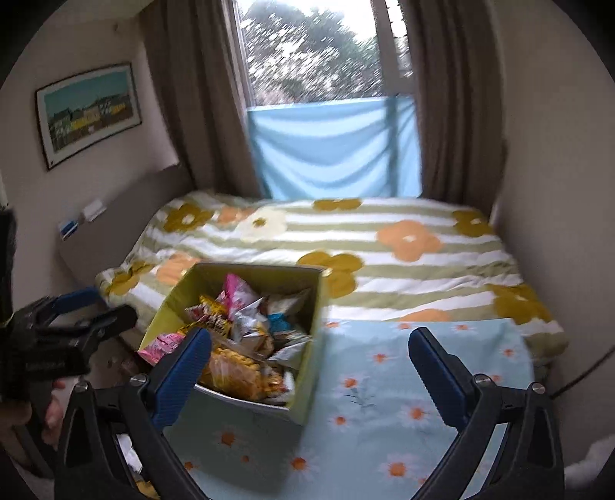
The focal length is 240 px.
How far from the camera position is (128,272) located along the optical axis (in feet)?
3.111

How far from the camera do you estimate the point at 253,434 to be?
1.028ft

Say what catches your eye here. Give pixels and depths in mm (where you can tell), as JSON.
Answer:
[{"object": "striped quilt", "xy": [384, 246], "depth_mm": 939}, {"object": "window", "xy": [315, 54]}, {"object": "box", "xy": [311, 346], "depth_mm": 310}, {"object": "blue sheet", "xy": [331, 150], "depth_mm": 1381}]

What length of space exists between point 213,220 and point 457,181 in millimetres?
1434

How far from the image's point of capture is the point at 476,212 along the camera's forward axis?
1.021 metres

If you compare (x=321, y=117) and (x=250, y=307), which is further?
(x=321, y=117)

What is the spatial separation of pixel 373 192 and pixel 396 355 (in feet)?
4.272

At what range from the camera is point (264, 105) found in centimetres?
128.6

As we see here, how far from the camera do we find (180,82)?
3.302 feet

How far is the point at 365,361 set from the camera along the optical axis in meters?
0.400

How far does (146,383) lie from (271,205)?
1.324 m

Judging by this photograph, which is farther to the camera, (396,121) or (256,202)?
(256,202)

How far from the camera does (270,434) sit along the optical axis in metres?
0.313

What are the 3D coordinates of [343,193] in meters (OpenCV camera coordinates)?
(0.236, -0.474, 1.549)

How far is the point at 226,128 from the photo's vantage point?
1.254m

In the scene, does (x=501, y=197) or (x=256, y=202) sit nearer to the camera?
(x=501, y=197)

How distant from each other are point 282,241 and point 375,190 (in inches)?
31.43

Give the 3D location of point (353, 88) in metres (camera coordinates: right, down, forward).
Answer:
(0.275, -1.053, 1.122)
